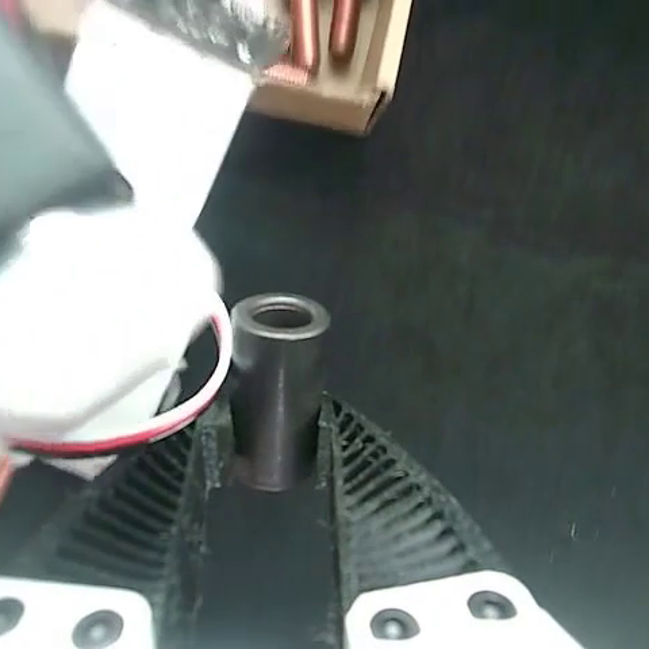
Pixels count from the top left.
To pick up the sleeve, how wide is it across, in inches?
0.7 inches.
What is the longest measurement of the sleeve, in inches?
1.6 inches.
